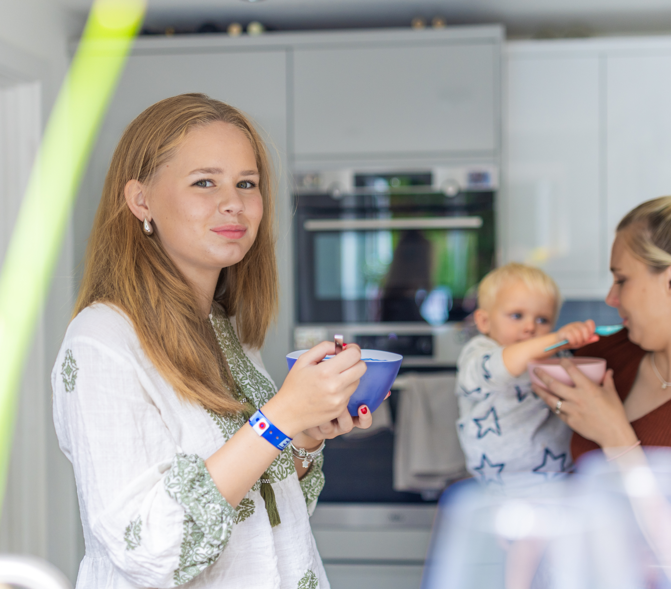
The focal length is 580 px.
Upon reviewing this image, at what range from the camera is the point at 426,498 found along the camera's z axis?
2061 millimetres

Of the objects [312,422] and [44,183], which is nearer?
[312,422]

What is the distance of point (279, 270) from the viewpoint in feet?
6.97

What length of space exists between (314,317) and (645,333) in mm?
1184

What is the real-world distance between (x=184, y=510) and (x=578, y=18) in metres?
2.41

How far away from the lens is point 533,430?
1453 mm

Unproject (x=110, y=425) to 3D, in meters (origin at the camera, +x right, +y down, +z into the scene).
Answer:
(-0.27, 0.16, 0.70)

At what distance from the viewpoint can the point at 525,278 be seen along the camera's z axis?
160 centimetres

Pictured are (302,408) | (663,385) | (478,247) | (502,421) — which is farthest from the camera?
(478,247)

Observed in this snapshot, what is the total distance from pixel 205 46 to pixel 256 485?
1.75 m

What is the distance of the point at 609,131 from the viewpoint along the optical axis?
221cm

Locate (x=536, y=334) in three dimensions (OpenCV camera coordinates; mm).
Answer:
(545, 109, 1588)

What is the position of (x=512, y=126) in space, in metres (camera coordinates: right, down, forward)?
(0.68, -0.64, 2.24)

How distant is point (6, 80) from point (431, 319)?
1.65m

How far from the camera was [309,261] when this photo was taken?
2.12 metres

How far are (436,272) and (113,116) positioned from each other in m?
1.31

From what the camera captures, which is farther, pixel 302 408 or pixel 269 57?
pixel 269 57

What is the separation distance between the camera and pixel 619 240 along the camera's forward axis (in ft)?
4.05

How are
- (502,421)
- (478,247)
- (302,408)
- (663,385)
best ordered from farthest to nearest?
(478,247) → (502,421) → (663,385) → (302,408)

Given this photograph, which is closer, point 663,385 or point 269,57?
point 663,385

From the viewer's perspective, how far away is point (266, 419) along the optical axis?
707mm

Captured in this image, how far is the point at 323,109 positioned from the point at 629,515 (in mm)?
1685

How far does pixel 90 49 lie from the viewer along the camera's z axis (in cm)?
213
